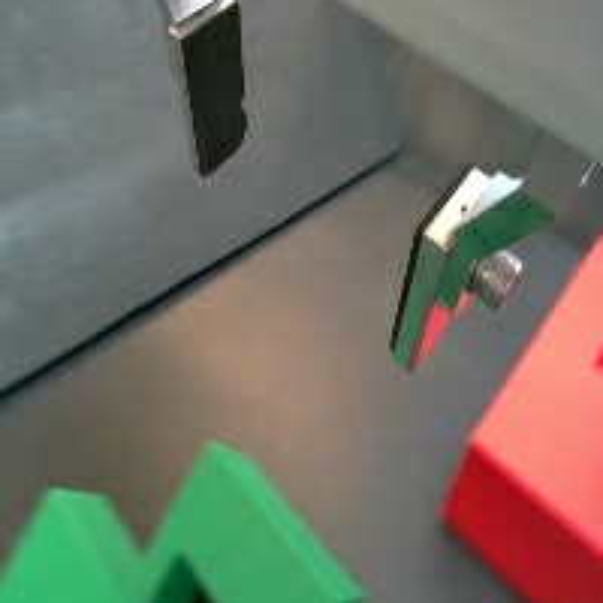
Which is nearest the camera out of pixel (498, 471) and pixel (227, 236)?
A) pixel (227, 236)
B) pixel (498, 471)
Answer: B) pixel (498, 471)
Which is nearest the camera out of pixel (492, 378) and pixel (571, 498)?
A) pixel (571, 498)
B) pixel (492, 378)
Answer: A) pixel (571, 498)
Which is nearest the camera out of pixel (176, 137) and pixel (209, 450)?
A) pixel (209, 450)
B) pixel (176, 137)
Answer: A) pixel (209, 450)
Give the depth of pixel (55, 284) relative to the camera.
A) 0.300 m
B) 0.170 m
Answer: A) 0.300 m
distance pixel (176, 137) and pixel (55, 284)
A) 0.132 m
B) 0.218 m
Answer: A) 0.132 m
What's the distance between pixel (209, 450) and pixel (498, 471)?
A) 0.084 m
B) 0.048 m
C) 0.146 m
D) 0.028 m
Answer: C) 0.146 m
